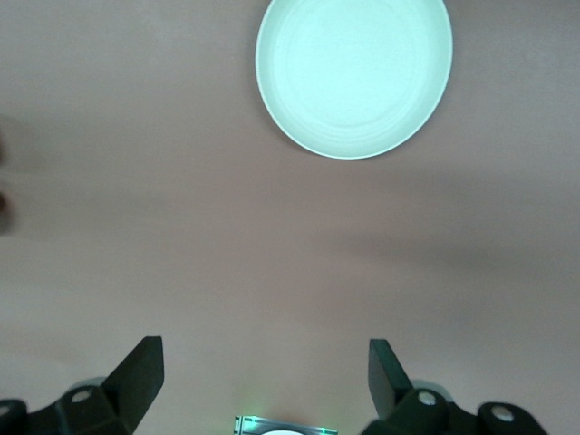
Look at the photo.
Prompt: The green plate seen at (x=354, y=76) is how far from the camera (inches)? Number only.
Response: 17

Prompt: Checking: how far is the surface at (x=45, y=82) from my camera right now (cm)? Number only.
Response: 46

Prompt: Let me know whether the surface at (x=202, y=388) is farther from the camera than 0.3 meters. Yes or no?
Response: yes

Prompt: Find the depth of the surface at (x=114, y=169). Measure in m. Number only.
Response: 0.50

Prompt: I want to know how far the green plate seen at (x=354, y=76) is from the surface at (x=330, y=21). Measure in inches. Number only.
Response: 3

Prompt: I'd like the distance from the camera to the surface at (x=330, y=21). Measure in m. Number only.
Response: 0.41

